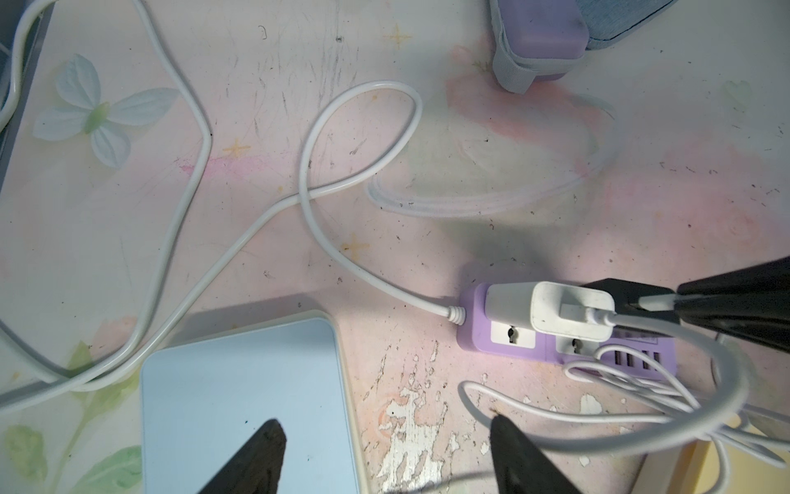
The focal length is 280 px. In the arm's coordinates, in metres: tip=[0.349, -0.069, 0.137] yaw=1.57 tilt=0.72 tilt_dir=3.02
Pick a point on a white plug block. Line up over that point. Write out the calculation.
White plug block: pixel (525, 306)
Going straight down, the gripper lands at: (369, 374)
Offset right in the image ~ 0.080 m
Offset up in the image ~ 0.041 m
Image right, in the arm's axes = (cos(yaw), sin(yaw)) = (cos(1.57), sin(1.57)) = (0.001, 1.000)
Image up, in the arm's axes = (-sin(yaw), cos(yaw)) = (-1.000, 0.001)
Move = offset right * image right + offset up * image up = 0.080 * (0.001, 1.000) + 0.041 * (-1.000, 0.001) = (-0.041, 0.080) m
New position = tip + move = (0.349, -0.069) + (-0.041, 0.080) = (0.308, 0.011) m
Length of the move = sqrt((-0.041)**2 + 0.080**2) = 0.090 m
Lined up before the move (within 0.02 m)? 0.090 >= 0.02, so no
